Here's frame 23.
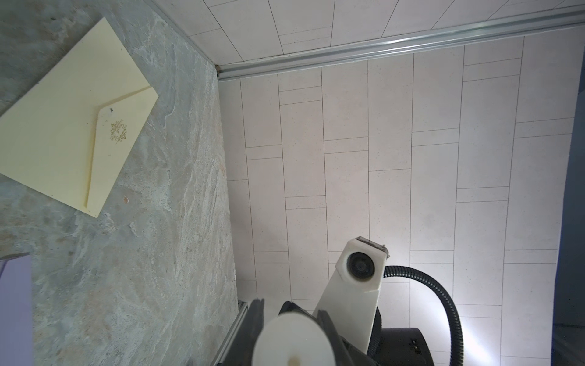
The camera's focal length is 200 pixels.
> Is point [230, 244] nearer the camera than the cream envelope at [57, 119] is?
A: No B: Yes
A
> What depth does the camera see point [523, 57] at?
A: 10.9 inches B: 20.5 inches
B
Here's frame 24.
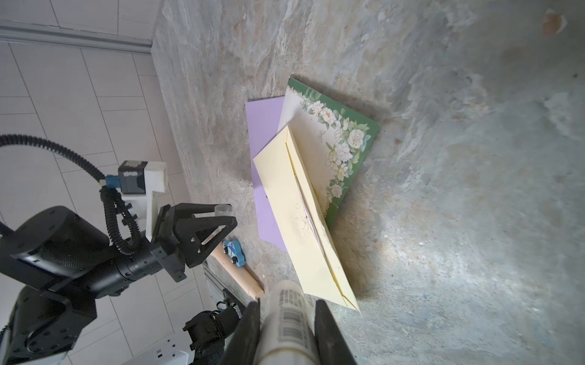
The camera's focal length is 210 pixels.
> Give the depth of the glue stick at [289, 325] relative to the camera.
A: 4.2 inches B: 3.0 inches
B
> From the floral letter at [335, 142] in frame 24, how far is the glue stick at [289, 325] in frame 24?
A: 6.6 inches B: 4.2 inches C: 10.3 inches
A
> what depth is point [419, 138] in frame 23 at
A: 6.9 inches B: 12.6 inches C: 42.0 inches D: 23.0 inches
D
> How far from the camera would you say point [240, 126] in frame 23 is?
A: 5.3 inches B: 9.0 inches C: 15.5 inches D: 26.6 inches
D
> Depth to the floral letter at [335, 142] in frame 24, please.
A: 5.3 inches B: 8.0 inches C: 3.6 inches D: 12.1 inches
B
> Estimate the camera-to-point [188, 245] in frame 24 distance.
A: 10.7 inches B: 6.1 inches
A
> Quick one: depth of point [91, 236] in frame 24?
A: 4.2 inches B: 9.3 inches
B
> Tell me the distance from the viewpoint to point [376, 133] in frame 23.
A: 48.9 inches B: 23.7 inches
B
